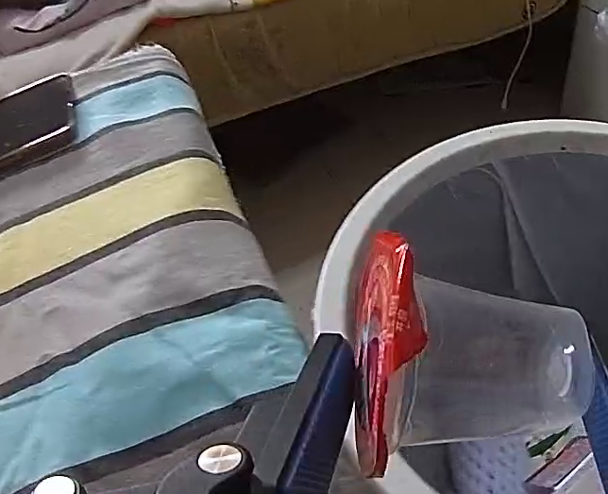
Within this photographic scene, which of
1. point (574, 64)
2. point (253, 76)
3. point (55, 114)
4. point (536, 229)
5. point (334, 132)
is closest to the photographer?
point (536, 229)

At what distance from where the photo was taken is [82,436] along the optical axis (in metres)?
0.201

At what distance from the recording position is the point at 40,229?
286 mm

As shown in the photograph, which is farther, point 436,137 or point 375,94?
point 375,94

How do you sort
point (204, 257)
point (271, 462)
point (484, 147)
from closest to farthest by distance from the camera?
point (271, 462), point (204, 257), point (484, 147)

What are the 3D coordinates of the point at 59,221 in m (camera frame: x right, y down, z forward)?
(-0.131, -0.010, 0.287)

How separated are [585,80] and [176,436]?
3.358 feet

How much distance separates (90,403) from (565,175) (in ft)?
0.856

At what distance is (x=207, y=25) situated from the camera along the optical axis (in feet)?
2.411

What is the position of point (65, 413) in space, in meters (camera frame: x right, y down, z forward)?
(-0.097, 0.064, 0.209)

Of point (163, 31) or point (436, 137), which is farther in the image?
point (436, 137)

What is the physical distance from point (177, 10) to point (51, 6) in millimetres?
196

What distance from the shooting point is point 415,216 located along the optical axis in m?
0.279

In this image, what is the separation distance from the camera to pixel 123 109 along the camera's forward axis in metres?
0.353

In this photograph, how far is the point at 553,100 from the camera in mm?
1105

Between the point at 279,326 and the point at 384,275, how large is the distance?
0.139 meters

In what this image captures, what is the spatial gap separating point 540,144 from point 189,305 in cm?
19.4

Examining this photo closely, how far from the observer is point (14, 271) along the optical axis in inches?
10.53

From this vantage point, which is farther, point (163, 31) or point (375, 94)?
point (375, 94)

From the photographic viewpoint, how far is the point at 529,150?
28.7 centimetres

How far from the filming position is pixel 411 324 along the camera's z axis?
8.9 cm

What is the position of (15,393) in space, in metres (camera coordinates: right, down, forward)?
(-0.126, 0.062, 0.220)

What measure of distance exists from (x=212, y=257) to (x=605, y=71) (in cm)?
92.0
